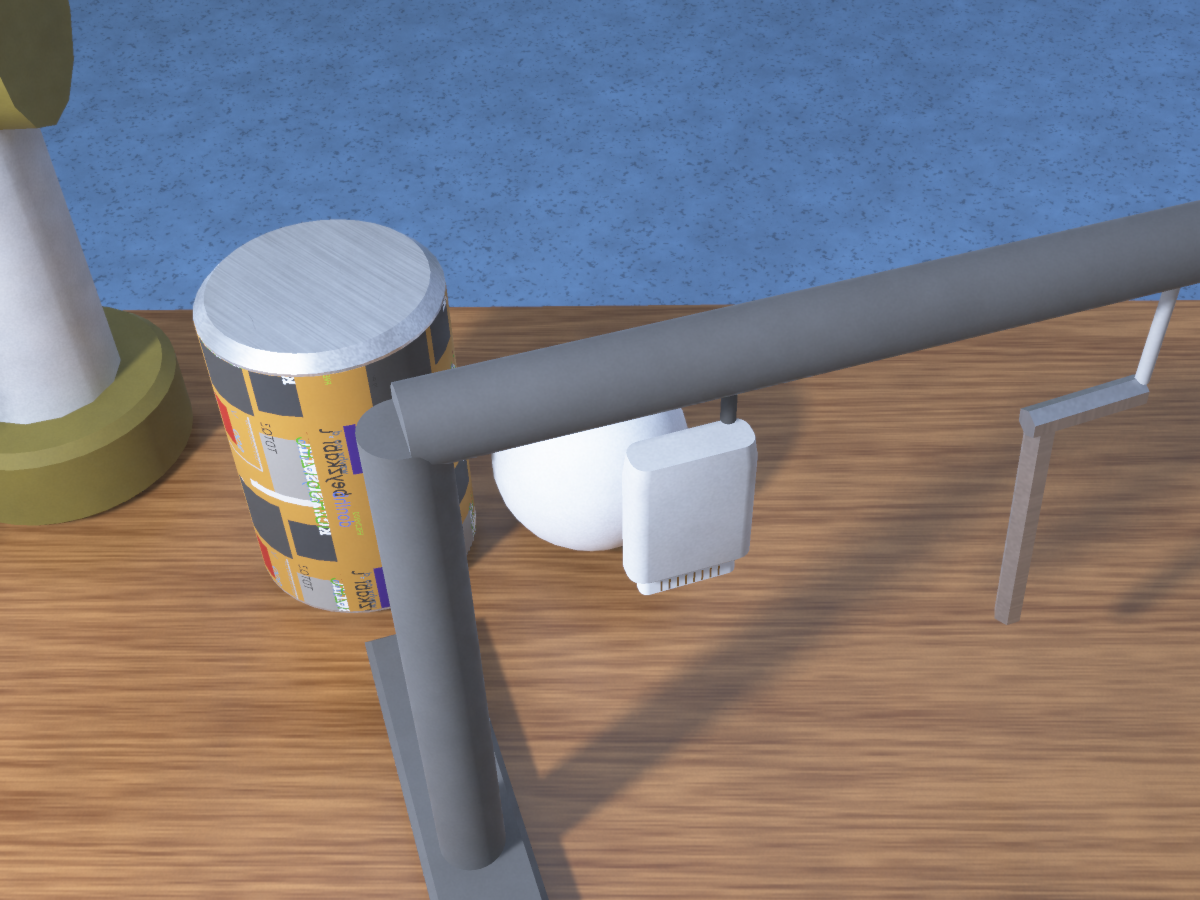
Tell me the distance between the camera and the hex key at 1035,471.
33.7 cm
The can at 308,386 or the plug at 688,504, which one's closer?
the plug
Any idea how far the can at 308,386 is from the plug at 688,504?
13.2 cm
